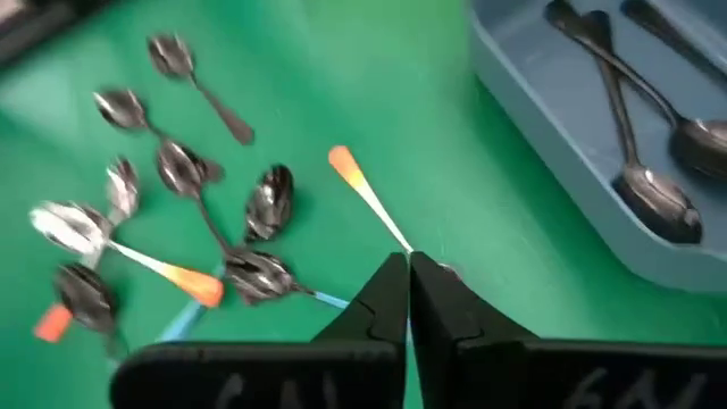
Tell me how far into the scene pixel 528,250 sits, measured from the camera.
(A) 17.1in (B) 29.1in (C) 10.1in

(C) 10.1in

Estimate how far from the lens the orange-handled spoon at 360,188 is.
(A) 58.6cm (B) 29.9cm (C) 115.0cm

(B) 29.9cm

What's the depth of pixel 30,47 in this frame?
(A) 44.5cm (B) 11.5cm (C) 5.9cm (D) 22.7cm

(A) 44.5cm

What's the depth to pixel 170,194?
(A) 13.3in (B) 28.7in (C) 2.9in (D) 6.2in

(A) 13.3in

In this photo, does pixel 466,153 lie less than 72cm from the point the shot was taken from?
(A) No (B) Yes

(B) Yes

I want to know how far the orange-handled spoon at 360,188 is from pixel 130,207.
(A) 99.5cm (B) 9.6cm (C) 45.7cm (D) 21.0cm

(D) 21.0cm

